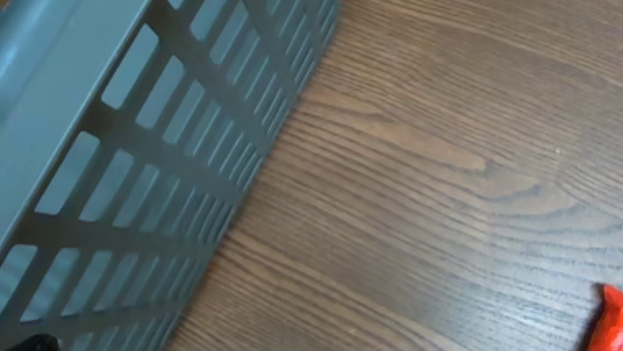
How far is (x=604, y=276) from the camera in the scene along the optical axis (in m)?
0.341

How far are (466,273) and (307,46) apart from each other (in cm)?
18.3

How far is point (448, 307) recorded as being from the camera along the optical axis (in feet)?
1.159

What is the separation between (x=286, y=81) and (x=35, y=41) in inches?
8.28

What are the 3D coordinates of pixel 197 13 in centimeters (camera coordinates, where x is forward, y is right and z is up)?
(18.7, -3.9, 5.6)

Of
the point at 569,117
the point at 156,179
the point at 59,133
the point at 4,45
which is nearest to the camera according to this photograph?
the point at 59,133

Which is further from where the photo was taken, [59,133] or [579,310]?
[579,310]

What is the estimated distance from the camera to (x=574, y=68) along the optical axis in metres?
0.371

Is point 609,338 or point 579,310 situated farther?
point 579,310

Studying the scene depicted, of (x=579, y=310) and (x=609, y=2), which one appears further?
(x=609, y=2)

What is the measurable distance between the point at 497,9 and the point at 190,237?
27.5cm

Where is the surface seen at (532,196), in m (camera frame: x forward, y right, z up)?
(0.359, 0.152, -0.014)

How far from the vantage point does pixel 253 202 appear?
39.0cm

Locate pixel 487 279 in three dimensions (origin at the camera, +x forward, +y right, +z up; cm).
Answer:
(35.3, 11.9, -7.0)

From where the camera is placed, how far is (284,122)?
15.71 inches

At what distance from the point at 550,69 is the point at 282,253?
232 mm

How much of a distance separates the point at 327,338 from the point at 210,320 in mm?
83

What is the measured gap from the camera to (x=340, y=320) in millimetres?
363

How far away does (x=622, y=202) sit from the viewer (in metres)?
0.348

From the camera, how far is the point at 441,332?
0.351 m

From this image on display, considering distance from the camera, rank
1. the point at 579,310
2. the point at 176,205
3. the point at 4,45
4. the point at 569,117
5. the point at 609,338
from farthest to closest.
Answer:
the point at 4,45 → the point at 569,117 → the point at 579,310 → the point at 609,338 → the point at 176,205

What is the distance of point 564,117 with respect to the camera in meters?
0.366

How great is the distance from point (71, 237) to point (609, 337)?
11.90 inches
